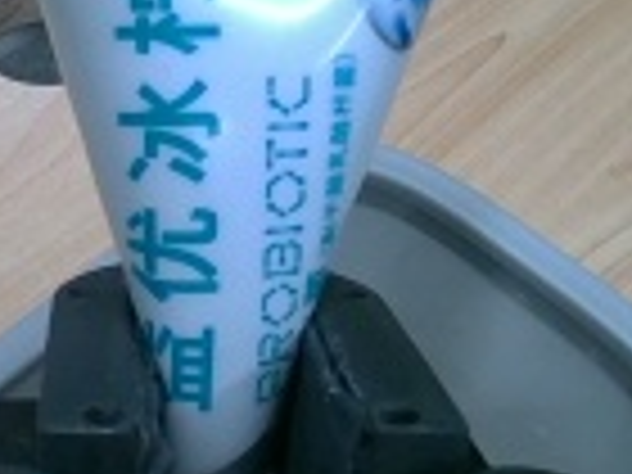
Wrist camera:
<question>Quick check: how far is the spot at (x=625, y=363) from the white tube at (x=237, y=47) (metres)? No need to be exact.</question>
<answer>0.08m</answer>
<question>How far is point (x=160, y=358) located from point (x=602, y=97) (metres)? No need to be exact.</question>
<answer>0.27m</answer>
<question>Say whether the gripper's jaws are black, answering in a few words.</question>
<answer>Yes, they are black.</answer>
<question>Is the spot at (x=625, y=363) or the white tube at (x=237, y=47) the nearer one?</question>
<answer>the white tube</answer>
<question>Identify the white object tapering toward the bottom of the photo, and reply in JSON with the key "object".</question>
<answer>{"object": "toothpaste tube"}</answer>
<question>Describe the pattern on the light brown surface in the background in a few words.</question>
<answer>Wood grain</answer>
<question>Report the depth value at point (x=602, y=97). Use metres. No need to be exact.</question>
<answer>0.33m</answer>
